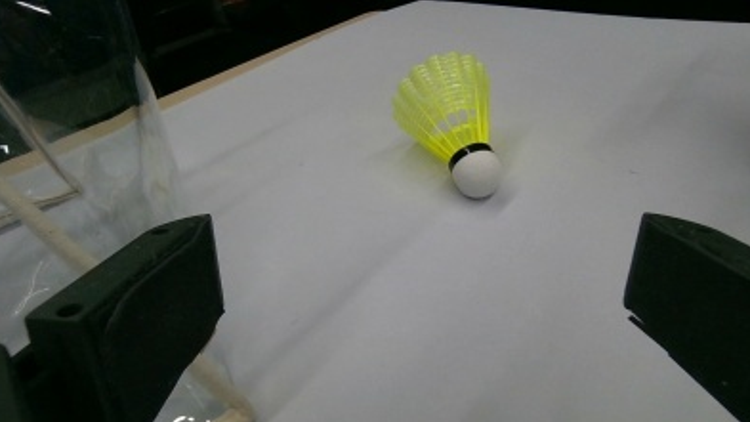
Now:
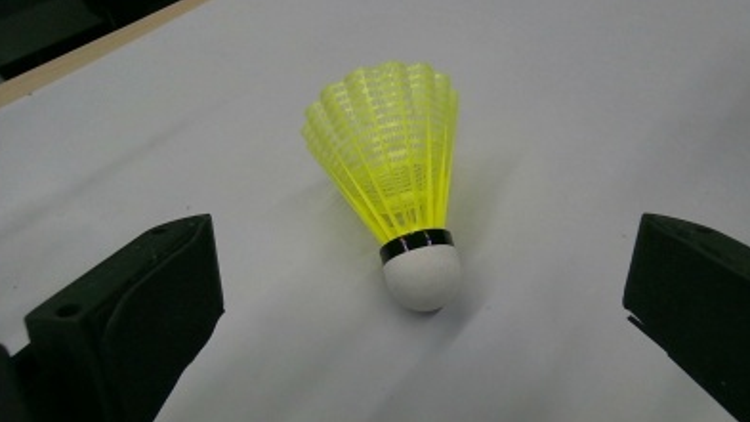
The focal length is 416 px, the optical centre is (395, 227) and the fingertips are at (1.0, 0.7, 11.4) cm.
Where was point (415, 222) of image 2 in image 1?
[470, 138]
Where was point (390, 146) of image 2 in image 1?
[454, 97]
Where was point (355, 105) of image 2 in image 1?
[433, 76]
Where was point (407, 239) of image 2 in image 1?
[468, 148]
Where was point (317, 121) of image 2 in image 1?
[406, 89]
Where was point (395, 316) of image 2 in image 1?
[458, 206]
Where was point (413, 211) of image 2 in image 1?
[469, 132]
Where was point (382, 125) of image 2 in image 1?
[449, 86]
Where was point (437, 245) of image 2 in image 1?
[486, 152]
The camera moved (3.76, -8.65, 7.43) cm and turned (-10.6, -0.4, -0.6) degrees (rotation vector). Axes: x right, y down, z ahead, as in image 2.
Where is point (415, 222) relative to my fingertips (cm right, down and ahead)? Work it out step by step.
In image 1: (470, 138)
Lens distortion: small
Corrected for the turn = (470, 138) rotated by (10.6, 0.4, 0.6) degrees = (479, 54)
Shift in y = 54 − 222 = -168 px
Pixels from centre = 54 − 227 = -173 px
Depth = (focal length × move down − pixels from centre × move ahead) / shift = (416 × (-8.65) − (-173) × 7.43) / (-168) = (-3598.4 − (-1285.39)) / (-168) = -2313.01 / (-168) = 13.8 cm
Right of the camera = (x − centre x) × depth / focal length = (415 − 395) × 13.8 / 416 = 0.7 cm
Down from the camera = (y − centre y) × depth / focal length = (222 − 227) × 13.8 / 416 = -0.2 cm
From the fingertips = (right, down, depth) − fingertips = (0.7, -0.2, 13.8) − (1.0, 0.7, 11.4) = (-0.3, -0.9, 2.4) cm
Between the fingers? no
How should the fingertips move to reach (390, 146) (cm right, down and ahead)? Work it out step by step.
In image 1: (454, 97)
Lens distortion: small
Corrected for the turn = (454, 97) rotated by (10.6, 0.4, 0.6) degrees = (464, 7)
Shift in y = 7 − 146 = -139 px
Pixels from centre = 7 − 227 = -220 px
Depth = (focal length × move down − pixels from centre × move ahead) / shift = (416 × (-8.65) − (-220) × 7.43) / (-139) = (-3598.4 − (-1634.6)) / (-139) = -1963.8 / (-139) = 14.1 cm
Right of the camera = (x − centre x) × depth / focal length = (390 − 395) × 14.1 / 416 = -0.2 cm
Down from the camera = (y − centre y) × depth / focal length = (146 − 227) × 14.1 / 416 = -2.7 cm
From the fingertips = (right, down, depth) − fingertips = (-0.2, -2.7, 14.1) − (1.0, 0.7, 11.4) = (-1.2, -3.4, 2.7) cm
Between the fingers? no
